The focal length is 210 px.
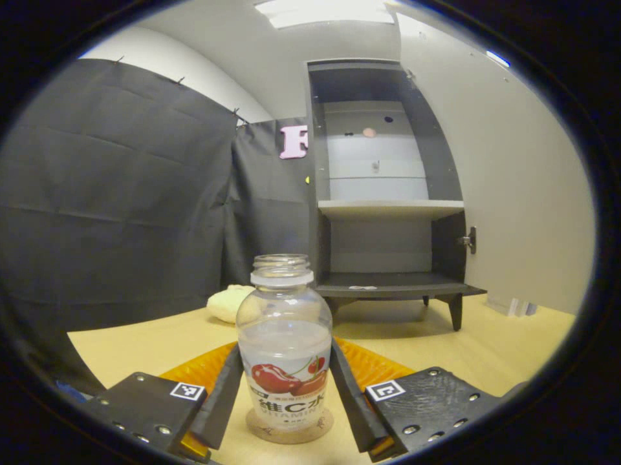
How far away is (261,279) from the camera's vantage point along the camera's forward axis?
11.8 cm

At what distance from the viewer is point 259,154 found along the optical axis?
1.246 metres

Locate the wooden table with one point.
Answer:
(456, 355)

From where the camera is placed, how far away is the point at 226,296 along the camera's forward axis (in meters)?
0.480

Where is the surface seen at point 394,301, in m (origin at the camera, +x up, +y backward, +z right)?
(-0.285, -0.679, 0.318)

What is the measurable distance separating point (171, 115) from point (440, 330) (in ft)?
5.108

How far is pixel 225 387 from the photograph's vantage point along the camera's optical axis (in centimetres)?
7.5

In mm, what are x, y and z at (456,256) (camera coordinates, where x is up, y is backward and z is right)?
(-69, -444, 388)

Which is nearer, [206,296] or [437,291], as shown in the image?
[437,291]

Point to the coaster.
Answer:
(292, 436)

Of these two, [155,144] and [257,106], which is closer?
[155,144]

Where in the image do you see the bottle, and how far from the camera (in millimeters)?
(284, 343), 100 millimeters

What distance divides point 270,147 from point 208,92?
122.2 centimetres

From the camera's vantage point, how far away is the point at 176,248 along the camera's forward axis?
2.726 feet

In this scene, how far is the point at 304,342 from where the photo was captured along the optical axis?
10.3cm

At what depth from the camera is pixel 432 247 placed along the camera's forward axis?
24.78 inches

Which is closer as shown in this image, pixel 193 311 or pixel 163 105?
pixel 193 311

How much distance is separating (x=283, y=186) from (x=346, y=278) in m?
0.778

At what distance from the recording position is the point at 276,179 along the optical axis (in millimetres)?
1179

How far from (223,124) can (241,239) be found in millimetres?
953
